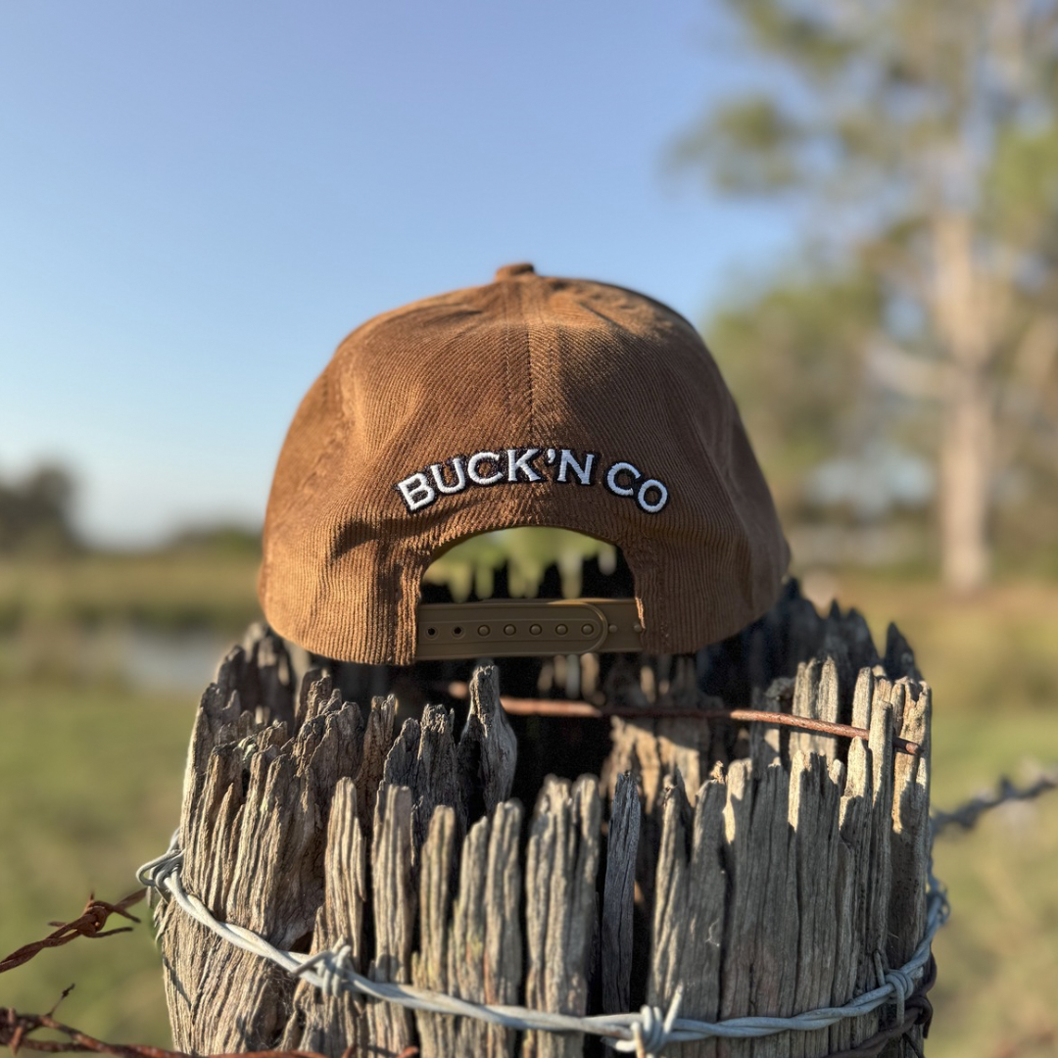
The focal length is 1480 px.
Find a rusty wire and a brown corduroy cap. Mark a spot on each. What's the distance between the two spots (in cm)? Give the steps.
Rusty wire: at (697, 713), depth ~ 56.6 cm
Brown corduroy cap: at (516, 459), depth ~ 49.2 cm
Gap in the image plane ~ 11.6 cm
Depth gap = 56.6 - 49.2 = 7.4 cm
Total distance = sqrt(gap in the image plane**2 + depth gap**2) = sqrt(11.6**2 + 7.4**2) = 13.8 cm
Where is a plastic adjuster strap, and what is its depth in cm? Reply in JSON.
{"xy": [527, 629], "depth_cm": 50.3}
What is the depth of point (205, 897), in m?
0.452
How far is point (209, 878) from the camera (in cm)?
45.1
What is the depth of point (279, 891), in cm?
44.0
